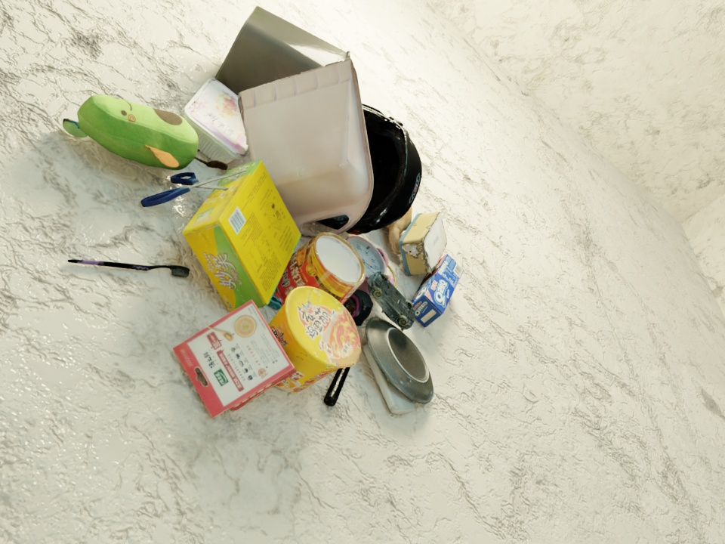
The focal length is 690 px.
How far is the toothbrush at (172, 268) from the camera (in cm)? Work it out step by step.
Opposite edges: (70, 259), (189, 275)
Real size across the line of sight ≈ 17.0 cm
Size in pixels = √((189 − 70)² + (275 − 259)²) = 120 px
Depth = focal length × real size / size in pixels = 690 × 17.0 / 120 = 97.8 cm
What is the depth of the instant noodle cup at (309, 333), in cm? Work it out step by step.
Opposite edges: (302, 286), (301, 390)
Real size across the line of sight ≈ 15.6 cm
Size in pixels = √((302 − 301)² + (390 − 286)²) = 104 px
Depth = focal length × real size / size in pixels = 690 × 15.6 / 104 = 103.5 cm
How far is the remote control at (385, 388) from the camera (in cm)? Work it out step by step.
Opposite edges: (362, 348), (413, 411)
Real size across the line of sight ≈ 13.8 cm
Size in pixels = √((413 − 362)² + (411 − 348)²) = 81 px
Depth = focal length × real size / size in pixels = 690 × 13.8 / 81 = 117.6 cm
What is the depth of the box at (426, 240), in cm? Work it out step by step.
Opposite edges: (423, 213), (422, 276)
Real size across the line of sight ≈ 13.5 cm
Size in pixels = √((423 − 422)² + (276 − 213)²) = 63 px
Depth = focal length × real size / size in pixels = 690 × 13.5 / 63 = 147.9 cm
